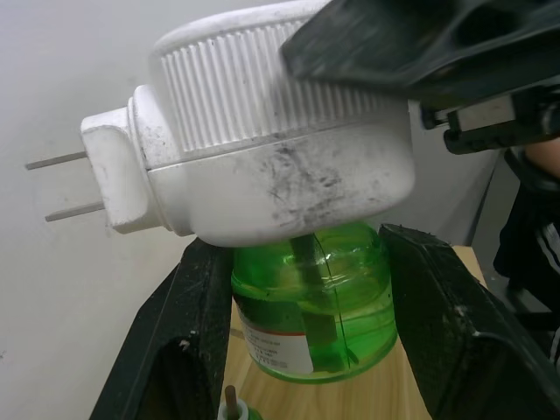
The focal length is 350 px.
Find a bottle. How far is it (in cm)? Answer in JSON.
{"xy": [311, 293], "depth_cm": 8.1}
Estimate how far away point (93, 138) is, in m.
0.07
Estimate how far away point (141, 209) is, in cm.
7.2
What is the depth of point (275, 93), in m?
0.06
